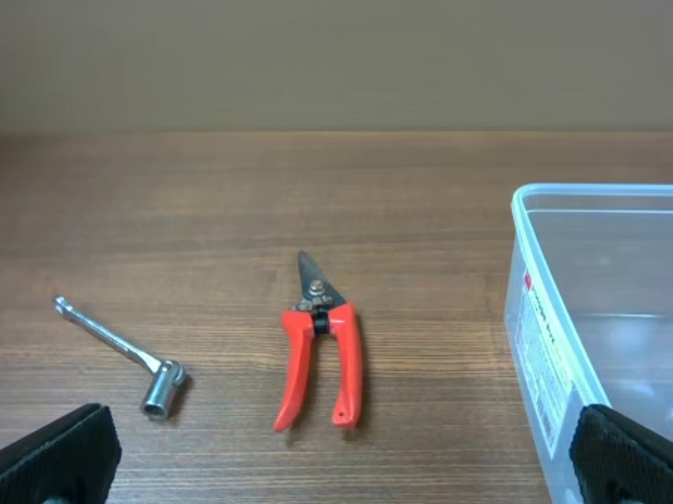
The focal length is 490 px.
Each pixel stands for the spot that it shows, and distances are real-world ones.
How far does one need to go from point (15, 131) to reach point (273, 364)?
576 millimetres

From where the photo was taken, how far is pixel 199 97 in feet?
2.024

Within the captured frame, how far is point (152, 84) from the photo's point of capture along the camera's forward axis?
611mm

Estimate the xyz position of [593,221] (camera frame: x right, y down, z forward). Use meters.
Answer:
(0.153, -0.018, 0.282)

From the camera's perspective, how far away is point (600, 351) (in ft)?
1.019

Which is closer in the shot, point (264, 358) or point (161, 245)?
point (264, 358)

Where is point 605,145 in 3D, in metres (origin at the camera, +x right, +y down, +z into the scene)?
(0.314, -0.125, 0.555)

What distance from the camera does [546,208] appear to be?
0.912ft

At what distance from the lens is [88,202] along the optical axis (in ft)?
1.640

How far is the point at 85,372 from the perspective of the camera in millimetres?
318

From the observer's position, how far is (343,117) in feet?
2.024

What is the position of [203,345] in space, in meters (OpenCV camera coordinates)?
(-0.090, 0.064, 0.333)

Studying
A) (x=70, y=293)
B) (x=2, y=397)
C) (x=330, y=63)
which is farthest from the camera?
(x=330, y=63)

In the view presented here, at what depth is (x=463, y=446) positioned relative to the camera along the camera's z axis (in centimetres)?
26.2

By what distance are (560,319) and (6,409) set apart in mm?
318

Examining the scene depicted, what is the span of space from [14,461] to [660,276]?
349mm

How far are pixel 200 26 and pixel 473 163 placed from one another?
351mm

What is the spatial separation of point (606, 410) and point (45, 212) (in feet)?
1.736

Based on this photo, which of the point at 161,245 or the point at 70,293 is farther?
the point at 161,245

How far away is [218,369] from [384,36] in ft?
1.391

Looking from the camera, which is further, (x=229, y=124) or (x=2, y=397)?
(x=229, y=124)

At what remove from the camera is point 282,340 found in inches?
13.12

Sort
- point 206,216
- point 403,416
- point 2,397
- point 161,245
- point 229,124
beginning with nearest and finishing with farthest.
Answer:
point 403,416 < point 2,397 < point 161,245 < point 206,216 < point 229,124
